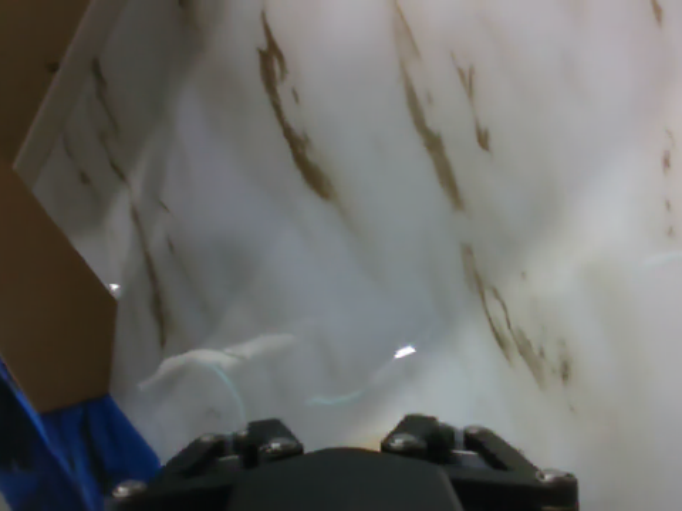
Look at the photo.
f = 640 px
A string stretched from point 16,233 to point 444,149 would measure 24.5 centimetres.
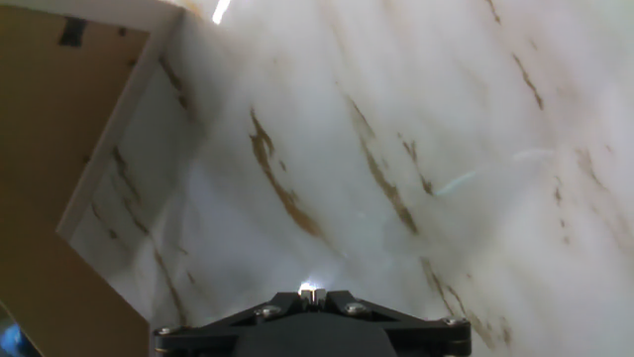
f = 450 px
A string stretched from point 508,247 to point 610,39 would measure 13.4 centimetres.
